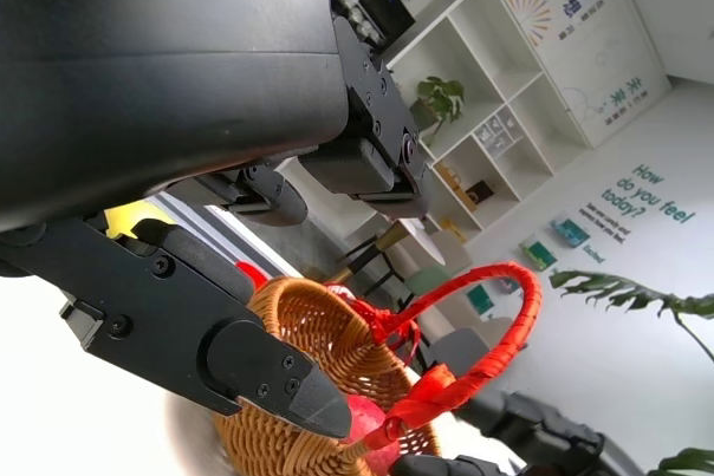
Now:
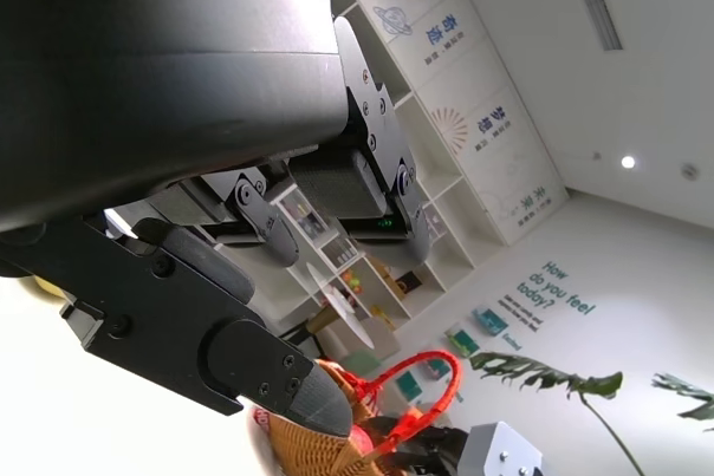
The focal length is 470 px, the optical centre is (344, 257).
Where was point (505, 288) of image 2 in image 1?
[588, 196]
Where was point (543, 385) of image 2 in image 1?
[633, 306]
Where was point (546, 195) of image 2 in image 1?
[642, 87]
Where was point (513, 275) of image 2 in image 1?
[598, 181]
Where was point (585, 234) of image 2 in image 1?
[688, 131]
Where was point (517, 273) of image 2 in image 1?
[602, 179]
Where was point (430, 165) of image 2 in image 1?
[505, 61]
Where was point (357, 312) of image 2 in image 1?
[427, 227]
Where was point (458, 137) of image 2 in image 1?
[538, 25]
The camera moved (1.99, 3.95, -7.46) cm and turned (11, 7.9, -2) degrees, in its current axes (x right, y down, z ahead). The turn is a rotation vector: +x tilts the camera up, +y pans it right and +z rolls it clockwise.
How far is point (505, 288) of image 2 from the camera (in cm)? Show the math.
In image 1: (588, 196)
Lens distortion: small
Corrected for the turn = (588, 196) rotated by (-11, -7.9, 2) degrees = (510, 295)
Parallax in y = 295 - 288 = 7 px, too small to triangulate
Depth by eye ≈ 378.9 cm
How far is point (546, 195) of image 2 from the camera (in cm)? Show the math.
In image 1: (642, 87)
Lens distortion: small
Corrected for the turn = (642, 87) rotated by (-11, -7.9, 2) degrees = (551, 200)
Parallax in x = 551 - 546 = 5 px, too small to triangulate
Depth by eye ≈ 407.9 cm
